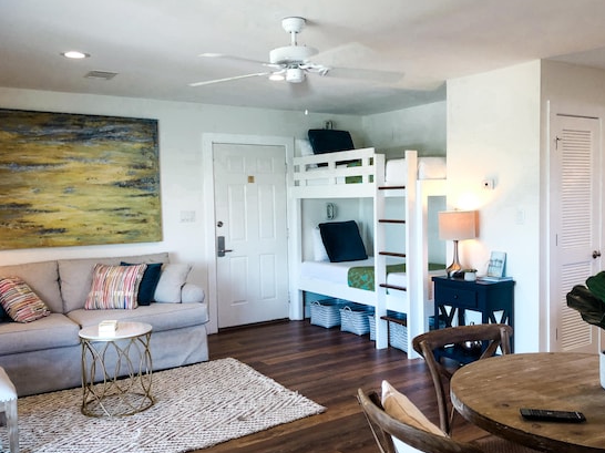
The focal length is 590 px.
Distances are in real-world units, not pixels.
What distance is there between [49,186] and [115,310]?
1325 mm

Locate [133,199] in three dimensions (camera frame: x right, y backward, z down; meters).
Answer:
(-1.61, -5.64, -0.25)

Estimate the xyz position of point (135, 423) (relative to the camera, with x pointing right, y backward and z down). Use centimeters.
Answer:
(-103, -362, 122)

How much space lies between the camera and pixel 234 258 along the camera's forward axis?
245 inches

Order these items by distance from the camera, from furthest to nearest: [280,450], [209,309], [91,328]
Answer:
[209,309], [91,328], [280,450]

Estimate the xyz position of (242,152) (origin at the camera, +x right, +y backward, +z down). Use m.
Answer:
(-0.64, -6.24, -0.78)

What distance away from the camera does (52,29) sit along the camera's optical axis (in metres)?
3.32

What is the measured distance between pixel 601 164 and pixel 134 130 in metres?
4.10

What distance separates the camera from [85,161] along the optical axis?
540 centimetres

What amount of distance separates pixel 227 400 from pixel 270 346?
151 centimetres

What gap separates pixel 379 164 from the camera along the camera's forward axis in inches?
206

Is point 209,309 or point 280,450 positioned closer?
point 280,450

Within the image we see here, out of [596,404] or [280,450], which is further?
[280,450]

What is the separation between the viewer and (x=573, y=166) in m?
4.39

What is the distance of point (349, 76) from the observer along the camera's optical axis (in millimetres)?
4172

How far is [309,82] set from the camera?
4.85 meters

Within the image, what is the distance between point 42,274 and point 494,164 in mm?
3797

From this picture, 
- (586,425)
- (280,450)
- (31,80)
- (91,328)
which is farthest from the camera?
(31,80)

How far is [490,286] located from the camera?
13.8 feet

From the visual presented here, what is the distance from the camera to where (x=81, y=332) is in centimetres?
387

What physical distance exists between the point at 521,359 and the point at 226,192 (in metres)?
4.37

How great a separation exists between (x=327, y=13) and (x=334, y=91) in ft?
7.44

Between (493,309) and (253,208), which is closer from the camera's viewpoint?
(493,309)
